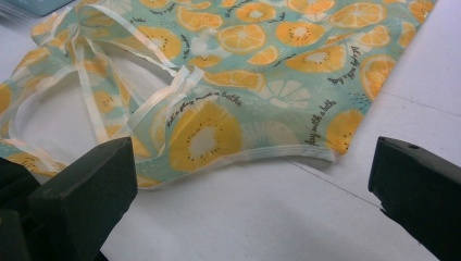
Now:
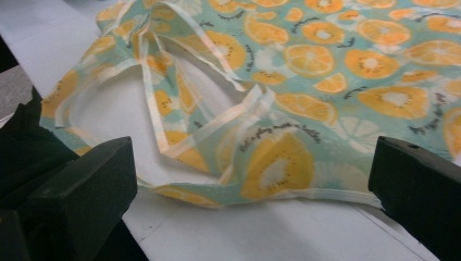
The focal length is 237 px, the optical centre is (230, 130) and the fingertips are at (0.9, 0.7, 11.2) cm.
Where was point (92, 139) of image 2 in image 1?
[31, 147]
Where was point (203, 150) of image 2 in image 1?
[140, 136]
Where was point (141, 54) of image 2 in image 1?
[77, 60]
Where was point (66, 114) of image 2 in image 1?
[6, 129]
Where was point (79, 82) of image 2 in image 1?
[14, 95]
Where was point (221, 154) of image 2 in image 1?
[156, 136]
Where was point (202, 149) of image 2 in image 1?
[139, 135]
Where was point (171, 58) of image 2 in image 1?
[105, 58]
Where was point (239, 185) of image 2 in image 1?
[165, 156]
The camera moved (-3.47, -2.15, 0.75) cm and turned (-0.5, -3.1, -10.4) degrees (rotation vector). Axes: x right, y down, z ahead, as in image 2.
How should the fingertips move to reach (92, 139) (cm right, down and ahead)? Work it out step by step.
In image 1: (31, 147)
Lens distortion: small
Corrected for the turn = (31, 147) rotated by (0.5, 3.1, 10.4) degrees = (52, 111)
Shift in x = 52 − 92 = -40 px
Pixels from centre = 52 − 230 = -178 px
Depth = (focal length × move right − pixels from centre × move ahead) ÷ shift = (237 × (-3.47) − (-178) × 0.75) ÷ (-40) = (-822.39 − (-133.5)) ÷ (-40) = -688.89 ÷ (-40) = 17.2 cm
Right of the camera = (x − centre x) × depth ÷ focal length = (92 − 230) × 17.2 ÷ 237 = -10.0 cm
Down from the camera = (y − centre y) × depth ÷ focal length = (139 − 130) × 17.2 ÷ 237 = 0.7 cm
Offset = (right, down, depth) − fingertips = (-10.0, 0.7, 17.2) − (0.9, 0.7, 11.2) = (-10.9, 0.0, 6.0) cm
Between the fingers? no
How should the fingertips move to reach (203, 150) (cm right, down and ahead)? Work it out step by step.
In image 1: (140, 136)
Lens distortion: small
Corrected for the turn = (140, 136) rotated by (0.5, 3.1, 10.4) degrees = (155, 119)
Shift in x = 155 − 203 = -48 px
Pixels from centre = 155 − 230 = -75 px
Depth = (focal length × move right − pixels from centre × move ahead) ÷ shift = (237 × (-3.47) − (-75) × 0.75) ÷ (-48) = (-822.39 − (-56.25)) ÷ (-48) = -766.14 ÷ (-48) = 16.0 cm
Right of the camera = (x − centre x) × depth ÷ focal length = (203 − 230) × 16.0 ÷ 237 = -1.8 cm
Down from the camera = (y − centre y) × depth ÷ focal length = (150 − 130) × 16.0 ÷ 237 = 1.4 cm
Offset = (right, down, depth) − fingertips = (-1.8, 1.4, 16.0) − (0.9, 0.7, 11.2) = (-2.7, 0.7, 4.8) cm
Between the fingers? no
